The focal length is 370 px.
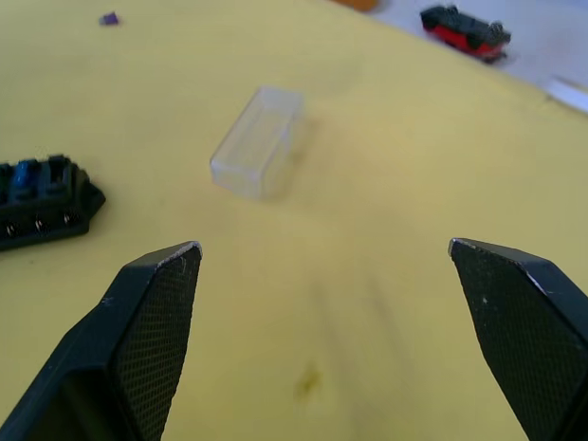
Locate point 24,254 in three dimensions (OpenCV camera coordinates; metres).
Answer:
(-0.156, 0.020, 0.214)

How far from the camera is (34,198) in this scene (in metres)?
0.203

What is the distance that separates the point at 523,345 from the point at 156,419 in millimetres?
71

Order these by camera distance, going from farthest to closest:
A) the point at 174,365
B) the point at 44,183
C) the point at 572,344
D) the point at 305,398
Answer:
the point at 44,183 > the point at 305,398 > the point at 174,365 > the point at 572,344

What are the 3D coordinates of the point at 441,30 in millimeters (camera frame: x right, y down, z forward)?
(169, -217, 426)

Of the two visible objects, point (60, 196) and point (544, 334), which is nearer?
point (544, 334)

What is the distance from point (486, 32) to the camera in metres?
0.406

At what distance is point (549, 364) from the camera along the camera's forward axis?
0.212 feet

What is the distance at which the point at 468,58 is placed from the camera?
37.0 centimetres

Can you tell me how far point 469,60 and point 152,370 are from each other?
0.405m

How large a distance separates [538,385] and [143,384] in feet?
0.232

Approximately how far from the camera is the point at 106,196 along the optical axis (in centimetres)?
24.0

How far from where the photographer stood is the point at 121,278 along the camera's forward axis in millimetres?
71

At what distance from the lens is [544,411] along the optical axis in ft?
0.217

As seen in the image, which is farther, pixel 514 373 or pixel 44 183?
pixel 44 183

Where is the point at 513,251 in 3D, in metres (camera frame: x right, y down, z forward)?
(0.048, 0.007, 0.082)

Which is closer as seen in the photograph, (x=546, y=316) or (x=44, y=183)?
(x=546, y=316)

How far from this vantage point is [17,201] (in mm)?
201

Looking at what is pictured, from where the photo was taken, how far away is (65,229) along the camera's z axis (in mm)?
213

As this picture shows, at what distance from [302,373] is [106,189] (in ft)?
0.562

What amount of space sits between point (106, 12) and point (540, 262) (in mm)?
476

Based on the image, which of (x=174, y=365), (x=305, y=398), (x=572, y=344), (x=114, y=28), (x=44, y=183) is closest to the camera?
(x=572, y=344)
